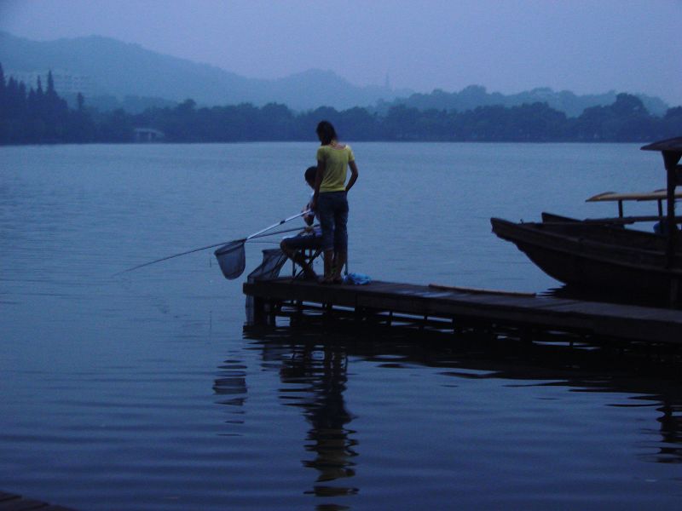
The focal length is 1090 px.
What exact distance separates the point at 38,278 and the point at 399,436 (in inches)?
507

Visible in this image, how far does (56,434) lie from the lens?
28.9ft

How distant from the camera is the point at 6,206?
141 feet

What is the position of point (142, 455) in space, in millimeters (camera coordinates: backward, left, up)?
(-8234, 1496, -1509)

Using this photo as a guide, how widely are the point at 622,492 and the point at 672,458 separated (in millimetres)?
1058

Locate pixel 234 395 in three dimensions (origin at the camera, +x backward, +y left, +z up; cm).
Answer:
(-1046, 103, -134)

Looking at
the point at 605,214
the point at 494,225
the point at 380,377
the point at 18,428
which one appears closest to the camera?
the point at 18,428

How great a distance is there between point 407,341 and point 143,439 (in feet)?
18.7

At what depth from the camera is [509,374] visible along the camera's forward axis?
11.7 metres

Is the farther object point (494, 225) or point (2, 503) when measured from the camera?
point (494, 225)

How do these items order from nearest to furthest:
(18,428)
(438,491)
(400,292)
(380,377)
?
(438,491), (18,428), (380,377), (400,292)

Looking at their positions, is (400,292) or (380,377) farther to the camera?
(400,292)

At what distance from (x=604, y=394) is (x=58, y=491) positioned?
18.4 ft

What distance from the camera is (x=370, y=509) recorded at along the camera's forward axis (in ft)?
23.4

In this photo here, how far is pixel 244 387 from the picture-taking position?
35.6 ft

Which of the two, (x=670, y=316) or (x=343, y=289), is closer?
(x=670, y=316)

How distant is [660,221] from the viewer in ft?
60.4

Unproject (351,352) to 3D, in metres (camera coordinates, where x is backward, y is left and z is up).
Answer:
(-13.08, -0.13, -1.16)

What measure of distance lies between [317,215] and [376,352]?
1.90 meters

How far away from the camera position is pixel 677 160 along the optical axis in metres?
15.3

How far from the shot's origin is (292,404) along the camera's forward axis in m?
10.1

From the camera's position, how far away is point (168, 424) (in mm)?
9211

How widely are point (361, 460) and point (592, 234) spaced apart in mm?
12038
